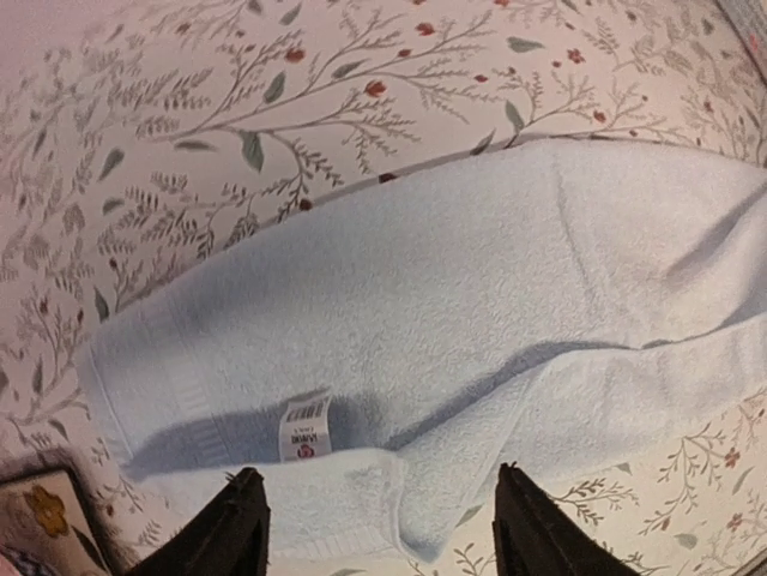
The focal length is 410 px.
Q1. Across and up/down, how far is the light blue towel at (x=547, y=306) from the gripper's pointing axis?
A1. Right by 10.5 cm; down by 3.2 cm.

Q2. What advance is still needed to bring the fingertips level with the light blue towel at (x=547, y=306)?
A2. Roughly 15.3 cm.

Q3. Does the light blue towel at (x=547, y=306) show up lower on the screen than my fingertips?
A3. No.

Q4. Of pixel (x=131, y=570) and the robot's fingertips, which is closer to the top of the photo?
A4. The robot's fingertips.

